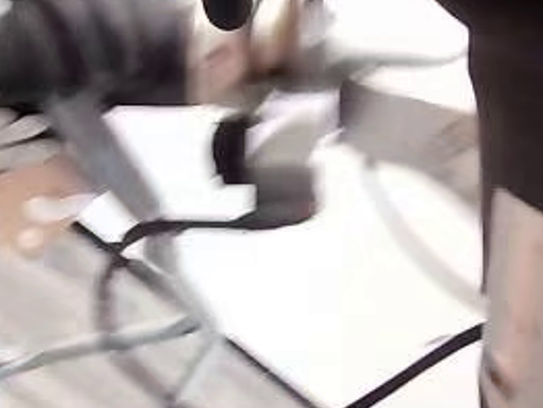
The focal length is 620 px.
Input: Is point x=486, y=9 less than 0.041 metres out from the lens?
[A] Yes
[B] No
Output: B
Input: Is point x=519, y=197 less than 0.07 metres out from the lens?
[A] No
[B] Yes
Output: A
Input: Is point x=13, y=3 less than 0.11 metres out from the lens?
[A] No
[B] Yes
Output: A
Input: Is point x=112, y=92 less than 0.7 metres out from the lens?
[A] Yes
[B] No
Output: A
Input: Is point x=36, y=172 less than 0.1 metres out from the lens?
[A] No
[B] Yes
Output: A
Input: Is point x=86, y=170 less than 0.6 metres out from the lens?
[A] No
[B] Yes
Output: B
